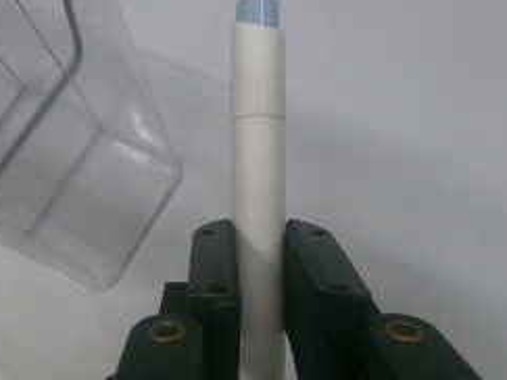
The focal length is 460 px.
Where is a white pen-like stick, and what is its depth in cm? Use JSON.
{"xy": [261, 276], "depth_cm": 10.0}
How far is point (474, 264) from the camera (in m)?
0.161
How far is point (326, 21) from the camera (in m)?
0.201
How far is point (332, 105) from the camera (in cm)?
18.7
